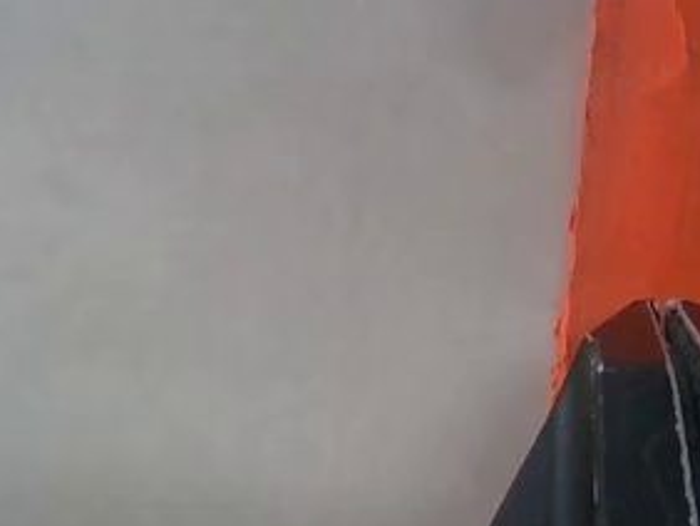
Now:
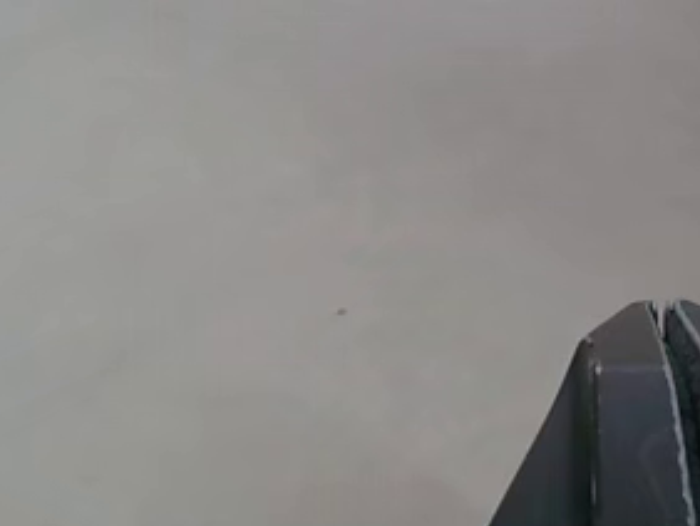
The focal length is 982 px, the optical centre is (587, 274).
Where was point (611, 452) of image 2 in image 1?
on the gripper
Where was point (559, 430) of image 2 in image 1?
on the gripper
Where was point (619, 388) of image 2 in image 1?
on the gripper
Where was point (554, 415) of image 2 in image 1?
on the gripper
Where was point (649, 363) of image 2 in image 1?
on the gripper
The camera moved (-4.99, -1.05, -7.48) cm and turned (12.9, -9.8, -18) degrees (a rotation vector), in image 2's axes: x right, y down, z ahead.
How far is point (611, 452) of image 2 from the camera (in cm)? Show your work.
In image 1: it moves with the camera, so can't triangulate
Depth by eye ≈ 6.8 cm
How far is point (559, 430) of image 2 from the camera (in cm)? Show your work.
In image 1: it moves with the camera, so can't triangulate
Depth by eye ≈ 7.5 cm
